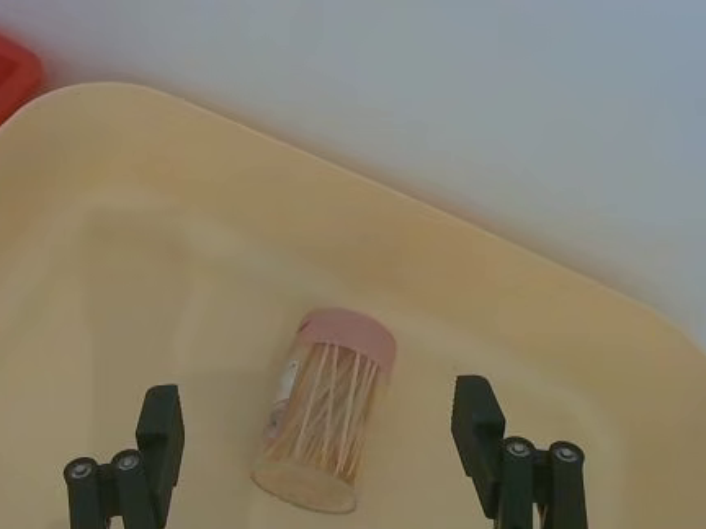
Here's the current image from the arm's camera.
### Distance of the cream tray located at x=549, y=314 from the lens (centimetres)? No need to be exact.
31 centimetres

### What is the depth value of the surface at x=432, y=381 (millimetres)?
322 millimetres

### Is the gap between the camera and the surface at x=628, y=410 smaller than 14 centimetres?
no

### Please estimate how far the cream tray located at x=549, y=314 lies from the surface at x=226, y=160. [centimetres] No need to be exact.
17 centimetres

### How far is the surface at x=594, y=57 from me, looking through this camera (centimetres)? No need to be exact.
24 centimetres

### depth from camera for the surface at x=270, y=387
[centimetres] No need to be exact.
30 centimetres

